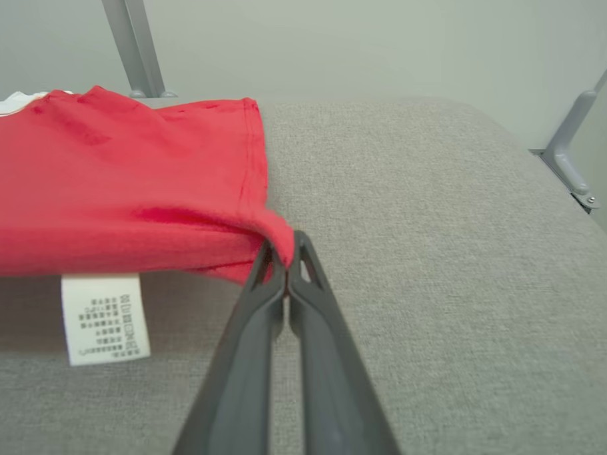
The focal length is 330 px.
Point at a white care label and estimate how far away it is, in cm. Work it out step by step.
Location: (105, 319)
Opposite edges: (64, 322), (144, 312)
Apparent size = √((144 − 64)² + (322 − 312)²) = 81 px
True size ≈ 2.4 cm
Depth = focal length × true size / apparent size = 330 × 2.4 / 81 = 9.8 cm
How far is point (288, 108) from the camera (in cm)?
39.3
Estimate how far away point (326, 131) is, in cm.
35.0
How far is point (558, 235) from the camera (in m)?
0.259
